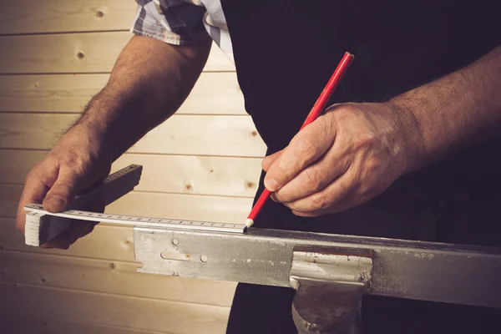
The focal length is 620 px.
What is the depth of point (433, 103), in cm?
50.6
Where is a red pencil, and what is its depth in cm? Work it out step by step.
Pixel: (307, 121)
Edge pixels: (247, 226), (349, 53)
Span in the image = √((349 − 247)² + (226 − 53)²) = 201 px
Physical span ≈ 16.5 cm
Distance from the camera = focal length × physical span / span in the image = 620 × 16.5 / 201 = 50.9 cm
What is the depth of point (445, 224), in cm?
60.0
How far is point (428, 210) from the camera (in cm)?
61.6
